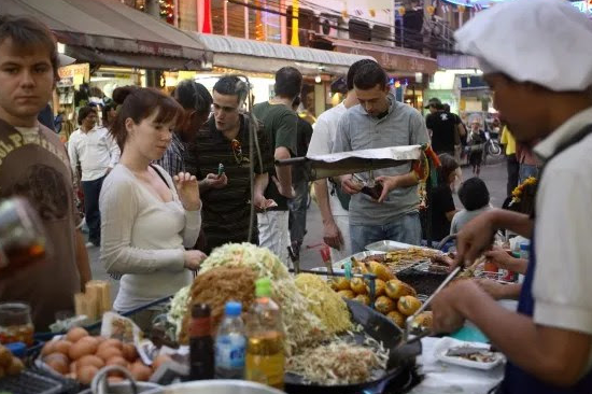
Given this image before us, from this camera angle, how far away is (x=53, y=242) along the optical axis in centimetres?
290

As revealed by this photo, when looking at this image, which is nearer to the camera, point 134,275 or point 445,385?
point 445,385

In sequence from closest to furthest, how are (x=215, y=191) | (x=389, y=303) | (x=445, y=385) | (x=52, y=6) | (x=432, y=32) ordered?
(x=445, y=385) < (x=389, y=303) < (x=215, y=191) < (x=52, y=6) < (x=432, y=32)

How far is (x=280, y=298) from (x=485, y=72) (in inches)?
48.5

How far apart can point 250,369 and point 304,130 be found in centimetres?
500

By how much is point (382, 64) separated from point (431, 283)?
70.4 ft

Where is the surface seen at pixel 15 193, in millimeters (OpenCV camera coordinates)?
(-1157, -16, 2730)

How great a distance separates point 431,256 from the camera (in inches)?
179

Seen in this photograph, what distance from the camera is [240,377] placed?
6.50 feet

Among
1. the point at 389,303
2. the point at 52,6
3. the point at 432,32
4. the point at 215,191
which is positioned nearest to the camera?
the point at 389,303

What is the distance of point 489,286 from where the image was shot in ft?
9.24

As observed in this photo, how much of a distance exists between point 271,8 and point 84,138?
42.8ft

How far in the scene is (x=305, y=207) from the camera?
4.24 m

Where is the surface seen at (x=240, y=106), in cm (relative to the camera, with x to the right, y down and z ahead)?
(-44, -72, 525)

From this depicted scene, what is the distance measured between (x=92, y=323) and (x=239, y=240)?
8.18 feet

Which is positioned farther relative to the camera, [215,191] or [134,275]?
[215,191]

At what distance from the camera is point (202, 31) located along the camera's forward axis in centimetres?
1919

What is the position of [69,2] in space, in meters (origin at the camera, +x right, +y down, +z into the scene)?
(-4.79, -4.11, 13.95)

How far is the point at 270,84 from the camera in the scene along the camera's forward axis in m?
19.8

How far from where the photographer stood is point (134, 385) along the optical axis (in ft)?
6.05

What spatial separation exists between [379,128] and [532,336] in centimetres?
376

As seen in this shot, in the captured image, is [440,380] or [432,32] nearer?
[440,380]

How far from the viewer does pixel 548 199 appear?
5.28 feet
